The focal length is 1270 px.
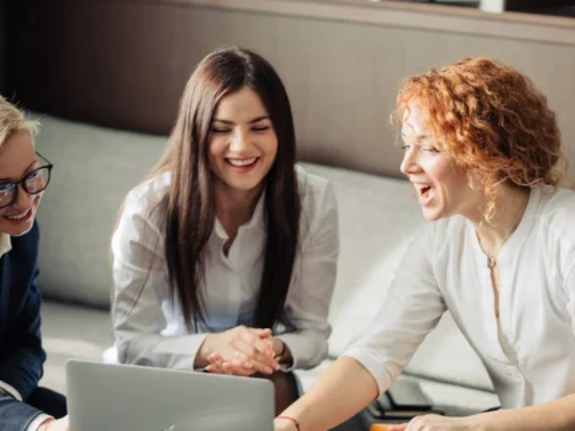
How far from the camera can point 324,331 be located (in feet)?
8.63

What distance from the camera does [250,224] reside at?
2587 millimetres

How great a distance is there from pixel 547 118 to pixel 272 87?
23.7 inches

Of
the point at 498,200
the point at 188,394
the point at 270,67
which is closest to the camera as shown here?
the point at 188,394

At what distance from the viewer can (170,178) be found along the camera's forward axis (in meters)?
2.55

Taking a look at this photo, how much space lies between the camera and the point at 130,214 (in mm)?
2536

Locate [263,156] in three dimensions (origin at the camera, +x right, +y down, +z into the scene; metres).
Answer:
(-0.05, -0.12, 2.49)

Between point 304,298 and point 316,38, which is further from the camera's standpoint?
point 316,38

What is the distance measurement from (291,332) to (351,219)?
44 centimetres

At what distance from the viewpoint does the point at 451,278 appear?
2.22 m

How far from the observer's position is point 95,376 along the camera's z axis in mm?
1843

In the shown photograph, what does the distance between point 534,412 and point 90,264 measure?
5.04 ft

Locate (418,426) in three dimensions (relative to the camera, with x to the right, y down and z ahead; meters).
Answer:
(0.21, 0.33, 2.01)

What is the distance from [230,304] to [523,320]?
0.71 m

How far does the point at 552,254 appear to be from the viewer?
2.06 meters

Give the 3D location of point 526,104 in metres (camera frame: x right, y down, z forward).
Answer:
(0.39, -0.18, 2.08)

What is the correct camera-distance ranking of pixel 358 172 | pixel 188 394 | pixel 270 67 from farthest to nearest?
1. pixel 358 172
2. pixel 270 67
3. pixel 188 394

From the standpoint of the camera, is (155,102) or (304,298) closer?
(304,298)

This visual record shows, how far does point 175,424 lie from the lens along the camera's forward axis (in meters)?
1.82

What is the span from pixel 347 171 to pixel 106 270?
67 centimetres

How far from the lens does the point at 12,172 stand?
87.2 inches

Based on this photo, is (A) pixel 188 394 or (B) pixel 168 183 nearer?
(A) pixel 188 394

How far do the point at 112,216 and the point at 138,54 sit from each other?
0.53m
